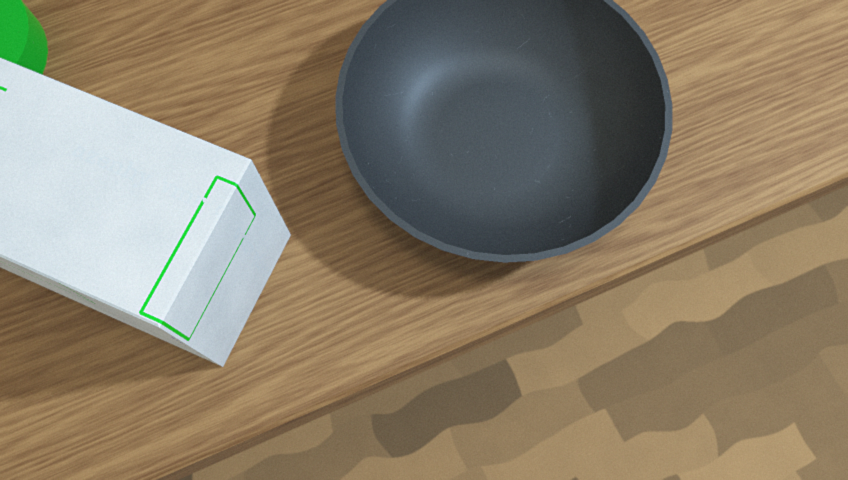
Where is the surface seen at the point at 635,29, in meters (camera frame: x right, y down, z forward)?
(0.092, -0.091, 0.326)

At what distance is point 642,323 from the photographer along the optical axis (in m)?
1.075

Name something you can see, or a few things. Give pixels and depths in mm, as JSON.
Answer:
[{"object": "bowl", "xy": [504, 122], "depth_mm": 350}]

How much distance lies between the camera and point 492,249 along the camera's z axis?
1.012 ft

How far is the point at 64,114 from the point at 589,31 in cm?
22.2

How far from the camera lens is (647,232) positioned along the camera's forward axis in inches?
13.25

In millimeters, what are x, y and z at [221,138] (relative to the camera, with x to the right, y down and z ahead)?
(-94, -47, 352)

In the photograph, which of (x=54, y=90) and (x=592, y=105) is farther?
(x=592, y=105)

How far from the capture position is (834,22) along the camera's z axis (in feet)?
1.218

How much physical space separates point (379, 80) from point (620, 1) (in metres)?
0.132

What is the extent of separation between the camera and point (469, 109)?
1.154 feet

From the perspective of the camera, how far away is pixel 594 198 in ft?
1.069

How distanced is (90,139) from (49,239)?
0.038 metres

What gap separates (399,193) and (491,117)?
6.1cm

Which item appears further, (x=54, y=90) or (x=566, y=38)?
(x=566, y=38)

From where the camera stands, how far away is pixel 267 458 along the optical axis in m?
1.017

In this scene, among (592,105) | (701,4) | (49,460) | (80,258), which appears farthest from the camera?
(701,4)

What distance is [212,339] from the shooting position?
292mm
